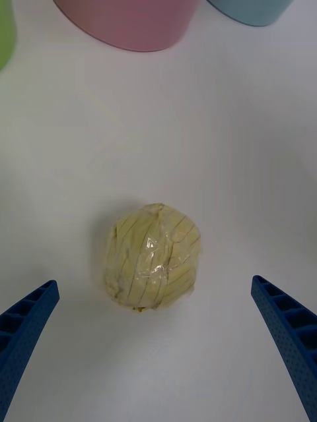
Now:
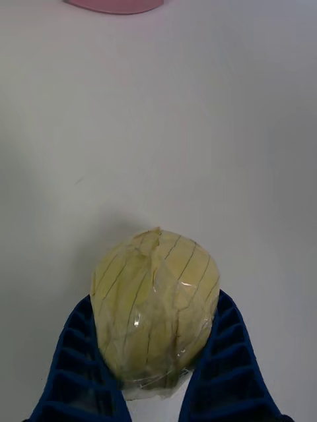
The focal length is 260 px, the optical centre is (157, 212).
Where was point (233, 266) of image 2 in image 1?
[213, 245]
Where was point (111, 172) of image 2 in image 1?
[126, 166]
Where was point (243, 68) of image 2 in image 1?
[231, 98]
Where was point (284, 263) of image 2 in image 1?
[253, 248]
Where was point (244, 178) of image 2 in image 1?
[226, 181]
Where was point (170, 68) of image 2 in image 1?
[175, 94]
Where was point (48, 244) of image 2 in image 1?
[77, 214]
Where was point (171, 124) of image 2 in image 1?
[173, 135]
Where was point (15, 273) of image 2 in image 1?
[53, 232]
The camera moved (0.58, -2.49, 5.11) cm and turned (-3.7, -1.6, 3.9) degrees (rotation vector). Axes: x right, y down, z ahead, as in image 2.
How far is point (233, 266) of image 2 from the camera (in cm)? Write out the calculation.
Match in image 1: (213, 245)
Lens distortion: small
With the camera's turn undone = (213, 245) rotated by (3.7, 1.6, -3.9) degrees = (222, 224)
Shift in y = 224 - 266 = -42 px
Pixels from centre = 224 - 212 = 12 px
Depth = (focal length * move down - pixels from centre * move ahead) / shift = (260 * (-2.49) - 12 * 5.11) / (-42) = (-647.4 - 61.32) / (-42) = -708.72 / (-42) = 16.9 cm
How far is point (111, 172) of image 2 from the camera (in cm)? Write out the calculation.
Match in image 1: (126, 166)
Lens distortion: small
With the camera's turn undone = (126, 166) rotated by (3.7, 1.6, -3.9) degrees = (129, 151)
Shift in y = 151 - 172 = -21 px
Pixels from centre = 151 - 212 = -61 px
Depth = (focal length * move down - pixels from centre * move ahead) / shift = (260 * (-2.49) - (-61) * 5.11) / (-21) = (-647.4 - (-311.71)) / (-21) = -335.69 / (-21) = 16.0 cm
